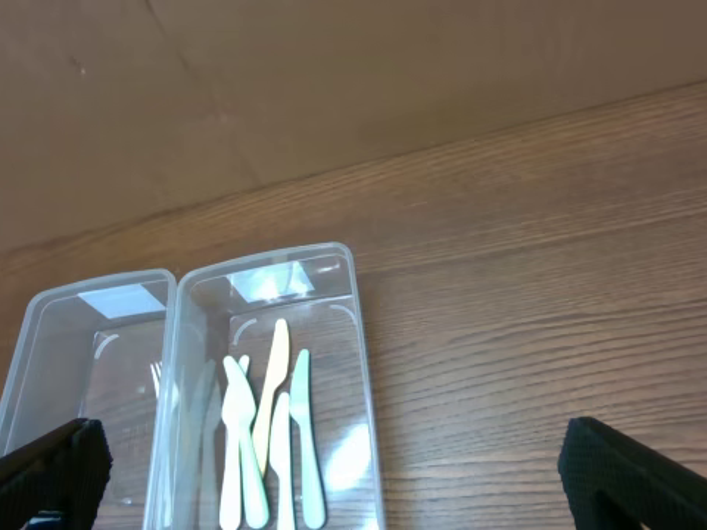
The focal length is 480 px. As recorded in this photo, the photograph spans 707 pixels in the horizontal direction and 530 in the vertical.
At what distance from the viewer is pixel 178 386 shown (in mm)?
449

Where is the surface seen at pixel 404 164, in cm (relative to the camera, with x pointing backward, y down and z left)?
(-62.1, -13.0, -6.5)

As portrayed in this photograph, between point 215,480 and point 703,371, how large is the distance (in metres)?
0.469

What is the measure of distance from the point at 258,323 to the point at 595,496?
1.618 feet

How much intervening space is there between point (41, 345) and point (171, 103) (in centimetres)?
30.7

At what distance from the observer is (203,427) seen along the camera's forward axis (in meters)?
0.506

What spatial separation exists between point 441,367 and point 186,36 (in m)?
0.411

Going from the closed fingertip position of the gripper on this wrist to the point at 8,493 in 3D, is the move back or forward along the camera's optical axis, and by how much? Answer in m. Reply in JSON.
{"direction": "back", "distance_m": 0.030}

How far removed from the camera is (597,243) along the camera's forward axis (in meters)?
0.515

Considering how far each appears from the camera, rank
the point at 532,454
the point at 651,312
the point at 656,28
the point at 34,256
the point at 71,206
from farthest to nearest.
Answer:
the point at 34,256
the point at 71,206
the point at 656,28
the point at 651,312
the point at 532,454

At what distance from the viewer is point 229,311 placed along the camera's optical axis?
557 millimetres

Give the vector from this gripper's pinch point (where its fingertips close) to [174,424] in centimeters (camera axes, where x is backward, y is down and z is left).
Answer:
(-33.6, 11.3, 16.0)

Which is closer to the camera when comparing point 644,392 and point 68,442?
point 68,442

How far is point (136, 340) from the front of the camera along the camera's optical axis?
1.907 feet

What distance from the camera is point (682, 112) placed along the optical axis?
568 mm

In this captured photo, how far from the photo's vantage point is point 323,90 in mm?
525

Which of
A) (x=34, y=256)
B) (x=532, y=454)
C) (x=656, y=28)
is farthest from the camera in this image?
(x=34, y=256)

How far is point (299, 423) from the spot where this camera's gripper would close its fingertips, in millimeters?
409

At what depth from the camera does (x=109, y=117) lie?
1.701ft

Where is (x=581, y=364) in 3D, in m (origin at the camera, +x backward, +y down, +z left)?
(-0.462, 0.094, -0.214)

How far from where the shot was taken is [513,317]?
1.630ft

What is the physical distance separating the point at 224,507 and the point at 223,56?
0.447 m

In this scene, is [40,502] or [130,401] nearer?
[40,502]

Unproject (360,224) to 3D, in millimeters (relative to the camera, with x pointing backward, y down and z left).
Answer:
(-592, -50, -7)

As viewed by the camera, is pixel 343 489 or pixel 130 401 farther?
pixel 130 401

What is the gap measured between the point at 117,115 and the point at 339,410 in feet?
1.327

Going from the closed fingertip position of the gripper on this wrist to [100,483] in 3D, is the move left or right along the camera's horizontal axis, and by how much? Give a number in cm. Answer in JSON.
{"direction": "left", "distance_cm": 4.5}
